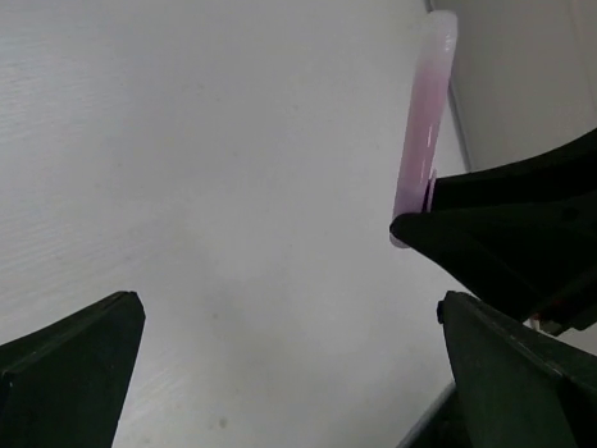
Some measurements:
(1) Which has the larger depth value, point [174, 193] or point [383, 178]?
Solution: The more distant is point [383, 178].
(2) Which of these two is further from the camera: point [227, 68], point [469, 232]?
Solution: point [227, 68]
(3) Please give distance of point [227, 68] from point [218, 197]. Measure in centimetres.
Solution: Best guess: 11 cm.
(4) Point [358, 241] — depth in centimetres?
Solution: It's roughly 51 cm from the lens.
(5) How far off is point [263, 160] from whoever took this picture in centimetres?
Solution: Roughly 43 cm.
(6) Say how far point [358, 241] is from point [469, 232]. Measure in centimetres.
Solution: The distance is about 29 cm.
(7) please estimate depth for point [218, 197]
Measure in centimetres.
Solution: I'd say 40 cm.
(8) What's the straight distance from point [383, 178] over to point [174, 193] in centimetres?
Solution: That's roughly 26 cm.
